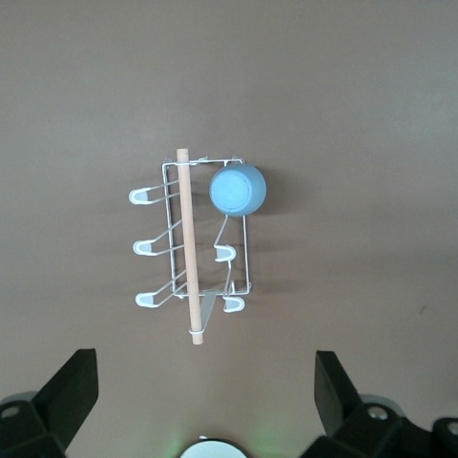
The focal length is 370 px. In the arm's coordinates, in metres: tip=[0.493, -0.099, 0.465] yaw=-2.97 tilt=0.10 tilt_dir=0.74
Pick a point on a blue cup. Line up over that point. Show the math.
Blue cup: at (238, 188)
Spot straight below the gripper: (246, 230)
Offset right in the image ≈ -0.003 m
Offset up in the image ≈ 0.075 m
Image right, in the arm's axes = (cos(yaw), sin(yaw)) = (cos(-2.97), sin(-2.97)) = (-0.985, -0.171)
Image up, in the arm's axes = (-sin(yaw), cos(yaw)) = (0.171, -0.985)
Move = offset right × image right + offset up × image up = -0.003 × (-0.985, -0.171) + 0.075 × (0.171, -0.985) = (0.016, -0.073) m
Target = tip + move = (0.493, -0.099) + (0.016, -0.073) = (0.509, -0.172) m
Length of the move = √(0.016² + (-0.073)²) = 0.075 m
Already lined up (within 0.02 m)? 0.075 ≥ 0.02, so no
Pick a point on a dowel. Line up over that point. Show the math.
Dowel: at (182, 153)
Spot straight below the gripper: (246, 230)
Offset right in the image ≈ -0.068 m
Offset up in the image ≈ 0.117 m
Image right, in the arm's axes = (cos(yaw), sin(yaw)) = (cos(-2.97), sin(-2.97)) = (-0.985, -0.171)
Image up, in the arm's axes = (-sin(yaw), cos(yaw)) = (0.171, -0.985)
Move = offset right × image right + offset up × image up = -0.068 × (-0.985, -0.171) + 0.117 × (0.171, -0.985) = (0.087, -0.104) m
Target = tip + move = (0.493, -0.099) + (0.087, -0.104) = (0.580, -0.203) m
Length of the move = √(0.087² + (-0.104)²) = 0.136 m
Already lined up (within 0.02 m)? 0.136 ≥ 0.02, so no
